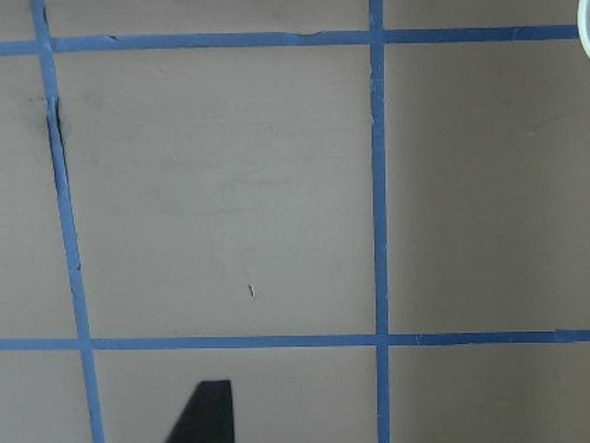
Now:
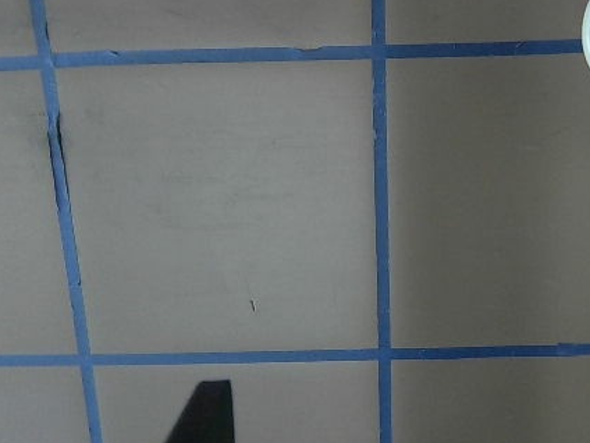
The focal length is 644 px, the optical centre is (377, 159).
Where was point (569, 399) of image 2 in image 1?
[566, 385]
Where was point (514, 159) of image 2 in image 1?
[511, 145]
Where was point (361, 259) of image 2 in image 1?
[358, 245]
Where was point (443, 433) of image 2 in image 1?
[440, 419]
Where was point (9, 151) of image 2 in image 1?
[8, 135]
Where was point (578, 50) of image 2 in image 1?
[575, 36]
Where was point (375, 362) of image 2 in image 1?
[372, 348]
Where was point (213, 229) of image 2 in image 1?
[211, 214]
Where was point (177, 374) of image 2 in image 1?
[177, 358]
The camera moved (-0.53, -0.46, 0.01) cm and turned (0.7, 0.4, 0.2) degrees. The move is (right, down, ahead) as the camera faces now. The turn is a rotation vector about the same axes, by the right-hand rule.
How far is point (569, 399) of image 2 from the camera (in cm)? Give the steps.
In image 1: (566, 385)
Lens distortion: small
Corrected for the turn = (566, 385) rotated by (-0.7, -0.4, -0.2) degrees = (563, 393)
Disparity in x = 563 - 569 = -6 px, too small to triangulate
Estimated depth ~ 52.0 cm
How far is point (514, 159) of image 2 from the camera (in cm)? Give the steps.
In image 1: (511, 145)
Lens distortion: small
Corrected for the turn = (511, 145) rotated by (-0.7, -0.4, -0.2) degrees = (506, 152)
Disparity in x = 506 - 514 = -8 px, too small to triangulate
Estimated depth ~ 47.7 cm
